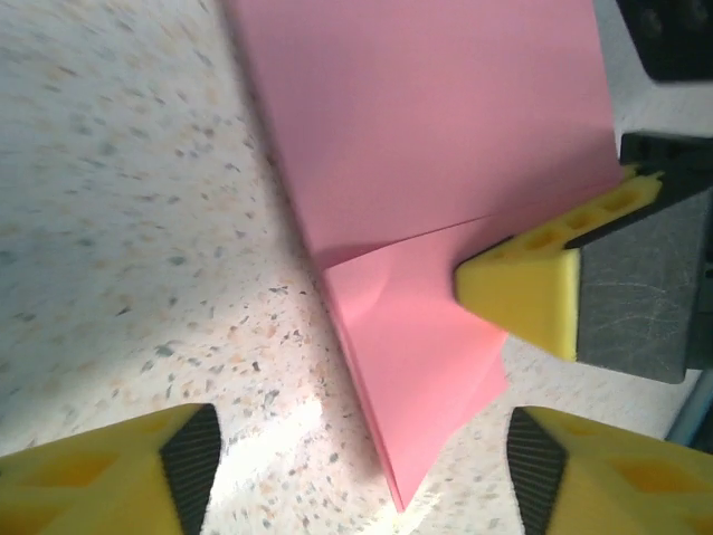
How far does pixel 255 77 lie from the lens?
13.8 centimetres

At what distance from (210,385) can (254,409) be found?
1.7 centimetres

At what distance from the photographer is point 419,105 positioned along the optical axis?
0.448ft

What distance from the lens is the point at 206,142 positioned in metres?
0.133

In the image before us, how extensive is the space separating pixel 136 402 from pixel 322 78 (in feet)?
0.361

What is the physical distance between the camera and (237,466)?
13.8 centimetres

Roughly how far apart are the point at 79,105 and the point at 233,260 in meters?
0.058

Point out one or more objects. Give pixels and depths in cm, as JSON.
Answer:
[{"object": "paper", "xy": [425, 134], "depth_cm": 13.8}]

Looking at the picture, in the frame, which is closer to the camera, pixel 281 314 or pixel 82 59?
pixel 82 59

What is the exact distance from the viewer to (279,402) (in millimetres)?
147

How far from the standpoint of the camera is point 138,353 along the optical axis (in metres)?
0.121

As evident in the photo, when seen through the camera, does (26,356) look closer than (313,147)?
Yes

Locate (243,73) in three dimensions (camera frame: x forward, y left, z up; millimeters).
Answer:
(140, 37, 63)

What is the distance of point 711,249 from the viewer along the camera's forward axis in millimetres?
120

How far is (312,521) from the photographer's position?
0.154 meters

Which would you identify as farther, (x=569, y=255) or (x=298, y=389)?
(x=298, y=389)

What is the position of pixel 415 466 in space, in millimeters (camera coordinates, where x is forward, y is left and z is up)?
(163, -22, -75)

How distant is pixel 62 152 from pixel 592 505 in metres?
0.137
